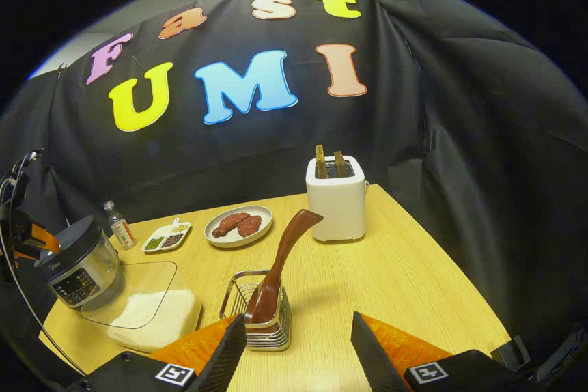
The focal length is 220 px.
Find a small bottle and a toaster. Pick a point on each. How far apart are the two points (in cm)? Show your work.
Small bottle: at (119, 227), depth ≈ 57.7 cm
Toaster: at (337, 197), depth ≈ 42.3 cm
Difference across the image ≈ 70.0 cm
Depth difference = 57.7 - 42.3 = 15.4 cm
Total distance = sqrt(difference across the image^2 + depth difference^2) = sqrt(70.0^2 + 15.4^2) = 71.7 cm
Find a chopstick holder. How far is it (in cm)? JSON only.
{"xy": [270, 339], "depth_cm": 25.3}
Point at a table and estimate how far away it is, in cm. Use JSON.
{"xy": [378, 278], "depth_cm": 37.2}
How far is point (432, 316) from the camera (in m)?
0.27
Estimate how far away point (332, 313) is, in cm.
32.4
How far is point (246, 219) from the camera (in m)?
0.62
